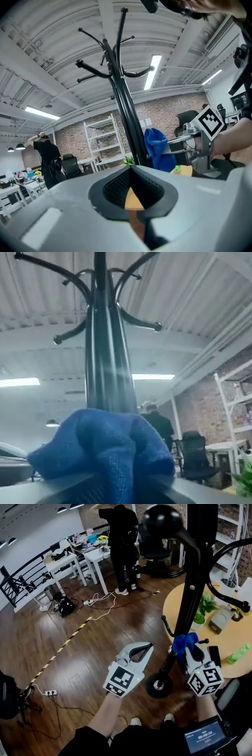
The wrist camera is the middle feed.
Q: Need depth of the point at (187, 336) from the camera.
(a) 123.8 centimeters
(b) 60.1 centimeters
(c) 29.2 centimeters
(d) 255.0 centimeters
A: (d) 255.0 centimeters
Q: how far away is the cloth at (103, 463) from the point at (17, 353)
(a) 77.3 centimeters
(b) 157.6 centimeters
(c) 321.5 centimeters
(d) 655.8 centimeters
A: (c) 321.5 centimeters
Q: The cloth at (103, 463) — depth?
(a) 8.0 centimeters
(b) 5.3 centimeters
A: (a) 8.0 centimeters
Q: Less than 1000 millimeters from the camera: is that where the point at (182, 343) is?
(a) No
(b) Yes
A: (a) No
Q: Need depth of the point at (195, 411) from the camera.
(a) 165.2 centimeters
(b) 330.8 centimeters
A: (b) 330.8 centimeters
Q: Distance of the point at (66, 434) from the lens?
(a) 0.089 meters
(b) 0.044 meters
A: (a) 0.089 meters
